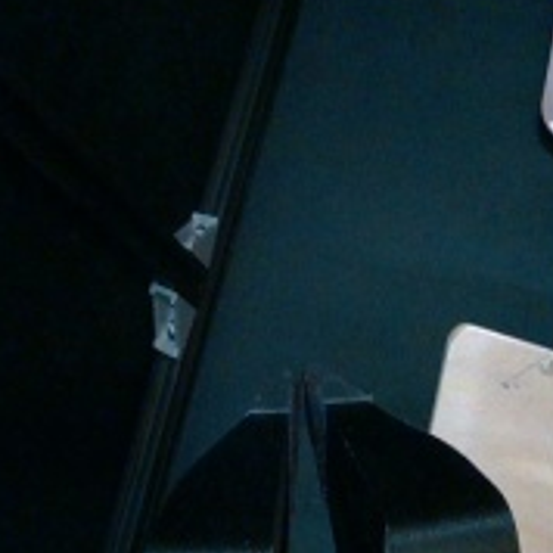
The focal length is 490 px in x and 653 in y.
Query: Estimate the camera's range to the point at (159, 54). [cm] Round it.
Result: I'd estimate 28 cm.
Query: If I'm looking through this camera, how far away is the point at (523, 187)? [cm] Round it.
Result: Somewhere near 30 cm.
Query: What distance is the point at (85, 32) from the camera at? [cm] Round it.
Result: The depth is 23 cm.
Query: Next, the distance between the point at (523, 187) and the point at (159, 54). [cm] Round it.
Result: My estimate is 23 cm.
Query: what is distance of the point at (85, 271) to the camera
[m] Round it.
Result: Approximately 0.26 m.
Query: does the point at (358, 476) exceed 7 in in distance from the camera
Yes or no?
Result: No.
